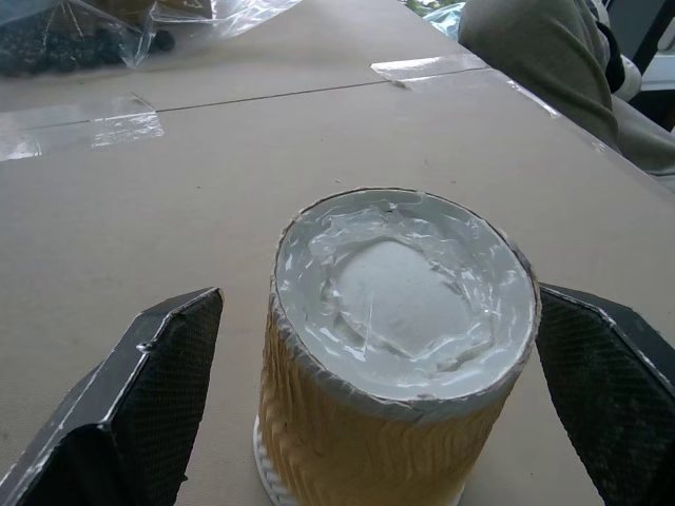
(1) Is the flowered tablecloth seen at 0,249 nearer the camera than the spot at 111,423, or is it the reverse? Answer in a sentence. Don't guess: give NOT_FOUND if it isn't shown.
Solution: NOT_FOUND
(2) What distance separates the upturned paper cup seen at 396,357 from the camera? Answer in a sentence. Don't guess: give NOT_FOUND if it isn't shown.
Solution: From the lens, the upturned paper cup seen at 396,357 is about 7.7 centimetres away.
